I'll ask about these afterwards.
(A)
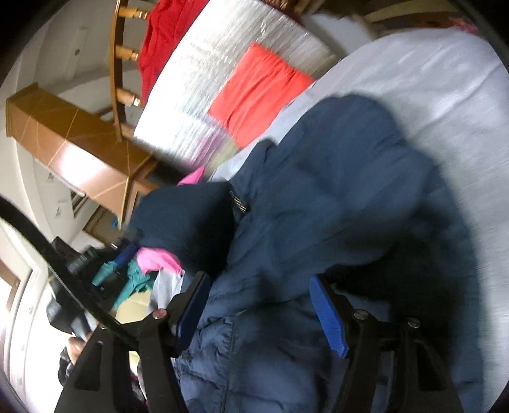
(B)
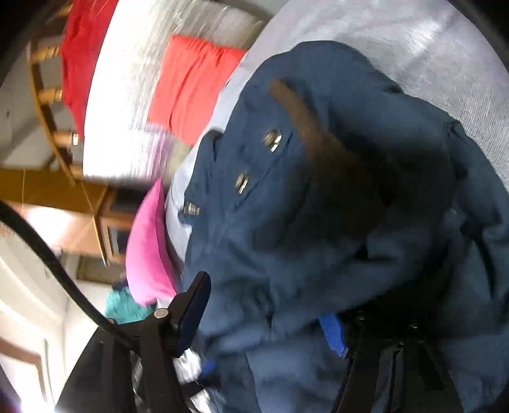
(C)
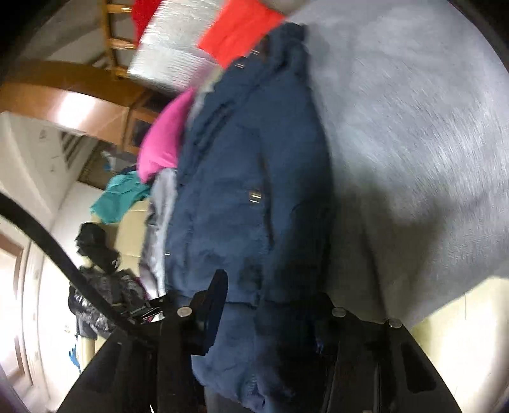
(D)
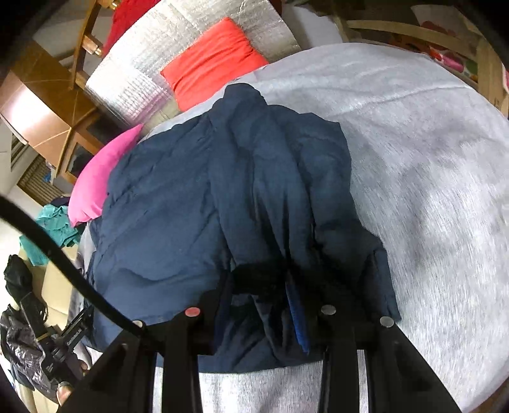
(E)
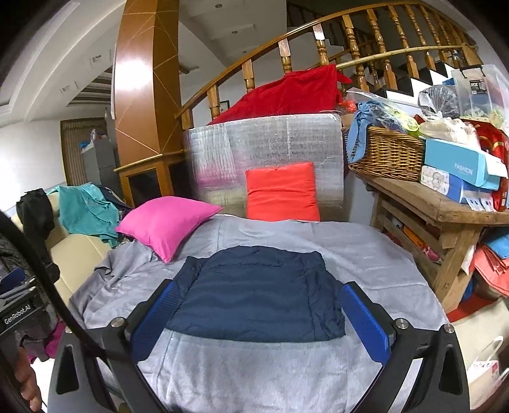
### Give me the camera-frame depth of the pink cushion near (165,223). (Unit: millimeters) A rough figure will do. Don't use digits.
seven hundred seventy millimetres

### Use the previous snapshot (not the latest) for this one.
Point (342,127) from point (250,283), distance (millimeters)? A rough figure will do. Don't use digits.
one hundred eighty-seven millimetres

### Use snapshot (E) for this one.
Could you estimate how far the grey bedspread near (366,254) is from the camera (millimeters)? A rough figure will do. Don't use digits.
six hundred fifty-four millimetres

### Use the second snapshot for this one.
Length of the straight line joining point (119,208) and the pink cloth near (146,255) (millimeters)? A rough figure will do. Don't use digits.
five hundred forty-five millimetres

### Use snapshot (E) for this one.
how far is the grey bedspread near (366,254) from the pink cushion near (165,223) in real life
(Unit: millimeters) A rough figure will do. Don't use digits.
eight hundred twenty millimetres

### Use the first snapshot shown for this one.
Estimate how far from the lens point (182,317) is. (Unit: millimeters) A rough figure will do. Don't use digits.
seventy-two millimetres

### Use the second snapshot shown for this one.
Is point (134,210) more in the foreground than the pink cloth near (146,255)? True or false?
false

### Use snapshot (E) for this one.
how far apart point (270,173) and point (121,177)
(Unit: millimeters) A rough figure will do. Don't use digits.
one thousand forty-six millimetres

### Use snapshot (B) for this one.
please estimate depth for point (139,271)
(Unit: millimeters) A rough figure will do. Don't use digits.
five hundred forty-two millimetres

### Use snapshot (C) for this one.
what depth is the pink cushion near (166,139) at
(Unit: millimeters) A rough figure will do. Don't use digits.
six hundred seventy-one millimetres

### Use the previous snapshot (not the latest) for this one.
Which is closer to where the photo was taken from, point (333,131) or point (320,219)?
point (320,219)

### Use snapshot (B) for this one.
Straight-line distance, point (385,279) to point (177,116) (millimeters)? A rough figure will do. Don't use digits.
seven hundred eighty-six millimetres

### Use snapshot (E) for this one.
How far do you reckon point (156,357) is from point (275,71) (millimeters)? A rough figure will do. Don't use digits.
four thousand six hundred three millimetres

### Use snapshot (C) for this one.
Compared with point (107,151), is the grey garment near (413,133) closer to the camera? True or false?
true

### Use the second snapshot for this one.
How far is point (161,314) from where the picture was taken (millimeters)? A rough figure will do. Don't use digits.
seventy-three millimetres

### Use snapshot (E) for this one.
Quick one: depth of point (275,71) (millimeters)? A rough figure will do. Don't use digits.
three thousand two hundred eight millimetres

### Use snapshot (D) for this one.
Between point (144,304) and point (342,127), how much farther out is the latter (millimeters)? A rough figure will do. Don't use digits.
forty-five millimetres

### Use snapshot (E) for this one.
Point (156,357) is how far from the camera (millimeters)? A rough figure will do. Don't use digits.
three hundred fifty-six millimetres

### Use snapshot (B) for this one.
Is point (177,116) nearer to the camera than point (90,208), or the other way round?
point (177,116)

